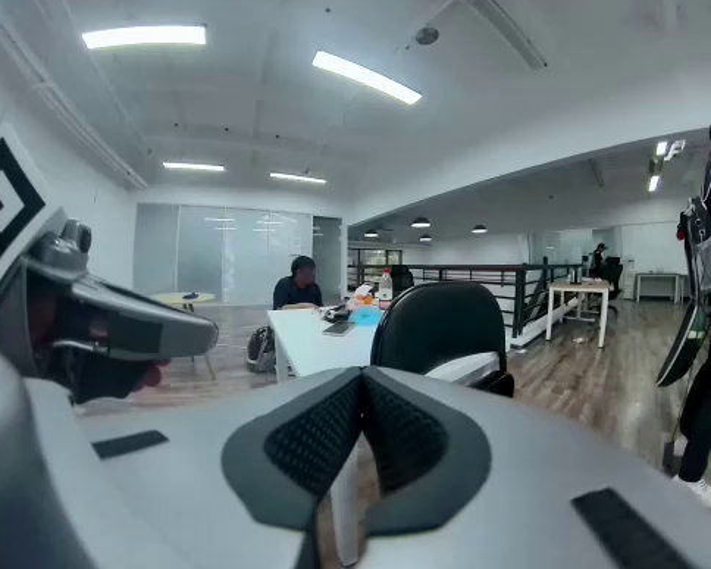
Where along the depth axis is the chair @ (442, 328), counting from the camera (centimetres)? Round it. 49 cm.
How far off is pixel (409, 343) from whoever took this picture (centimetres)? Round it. I'd say 43 cm.
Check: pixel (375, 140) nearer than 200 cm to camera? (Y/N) N
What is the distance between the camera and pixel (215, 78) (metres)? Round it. Around 2.46 m.
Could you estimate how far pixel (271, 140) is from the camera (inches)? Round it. The camera is 175 in from pixel (271, 140).
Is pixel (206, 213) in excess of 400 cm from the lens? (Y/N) Y
